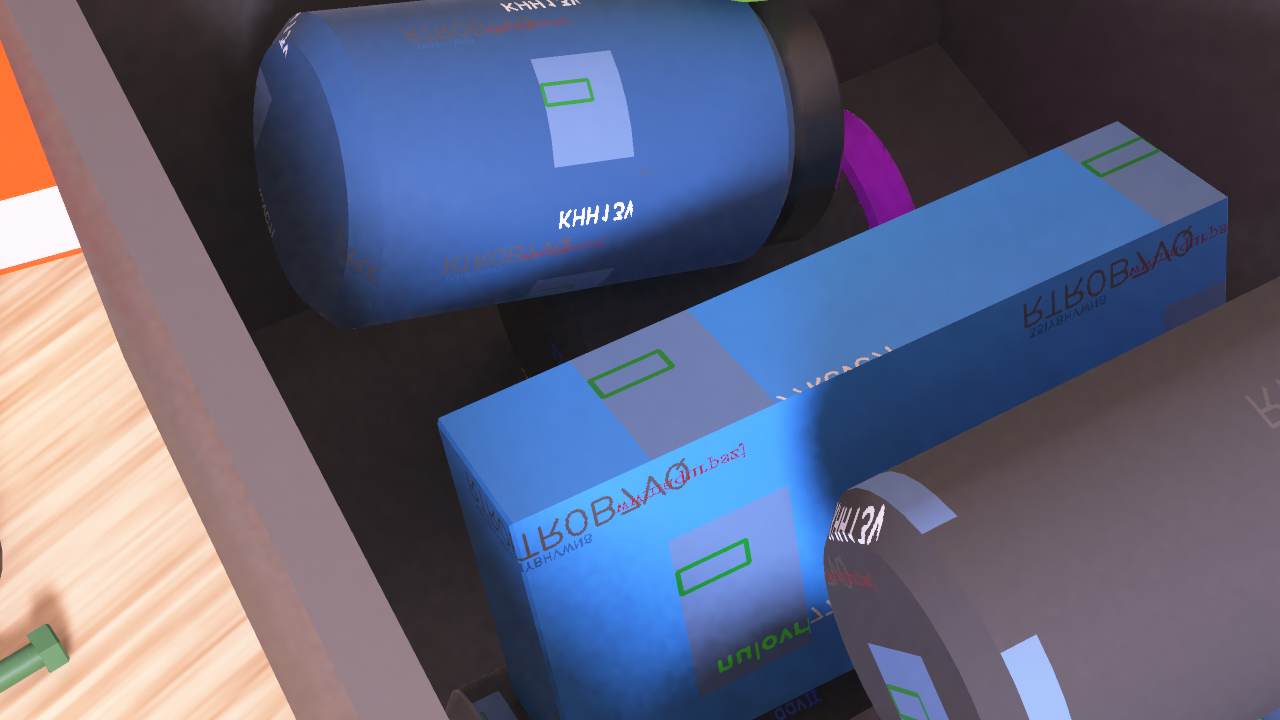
Q1. Camera-wise, the surface at (920, 98) or the box at (787, 402), which is closer?
Options: the surface at (920, 98) | the box at (787, 402)
A1. the box at (787, 402)

Q2. Judging by depth only, is the surface at (544, 595) nearer to the viewer than the surface at (1164, 6)?
Options: No | Yes
A2. Yes

Q3. does the jar at (537, 146) sit closer to the lens than the surface at (101, 444) does
Options: Yes | No
A3. Yes

Q4. Can you tell me whether the surface at (471, 354) or the surface at (848, 258) is closer to the camera?
Options: the surface at (848, 258) | the surface at (471, 354)
A4. the surface at (848, 258)

Q5. What is the Euclidean distance between the box at (787, 402) and the surface at (920, 98)?
Options: 20 centimeters | 41 centimeters | 28 centimeters | 14 centimeters
A5. 28 centimeters

